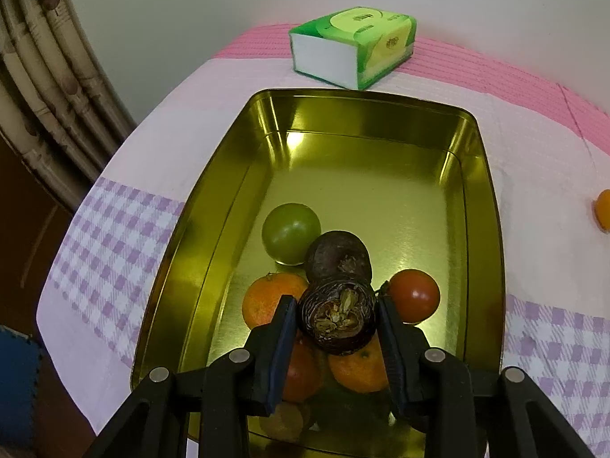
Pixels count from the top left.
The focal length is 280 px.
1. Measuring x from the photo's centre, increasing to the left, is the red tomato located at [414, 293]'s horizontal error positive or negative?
negative
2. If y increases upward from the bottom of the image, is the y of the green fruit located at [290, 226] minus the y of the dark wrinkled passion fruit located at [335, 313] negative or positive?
positive
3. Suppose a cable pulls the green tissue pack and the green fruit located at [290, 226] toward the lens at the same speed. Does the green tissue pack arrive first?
no
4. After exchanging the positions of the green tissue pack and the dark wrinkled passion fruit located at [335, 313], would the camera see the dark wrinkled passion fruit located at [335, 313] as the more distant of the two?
yes
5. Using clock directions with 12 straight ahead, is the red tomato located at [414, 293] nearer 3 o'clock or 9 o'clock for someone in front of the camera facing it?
9 o'clock
